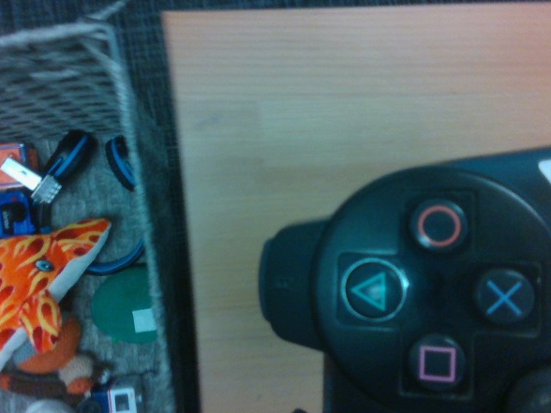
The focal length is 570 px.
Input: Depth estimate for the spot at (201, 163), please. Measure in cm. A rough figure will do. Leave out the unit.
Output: 25
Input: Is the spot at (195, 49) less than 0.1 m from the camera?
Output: no
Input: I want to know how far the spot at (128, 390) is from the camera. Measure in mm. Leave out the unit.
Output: 682
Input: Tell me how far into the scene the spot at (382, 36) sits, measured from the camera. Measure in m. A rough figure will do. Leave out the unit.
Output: 0.25
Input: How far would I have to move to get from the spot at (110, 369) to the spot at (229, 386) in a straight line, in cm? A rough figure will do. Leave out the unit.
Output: 48
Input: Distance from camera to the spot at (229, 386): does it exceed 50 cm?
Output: no
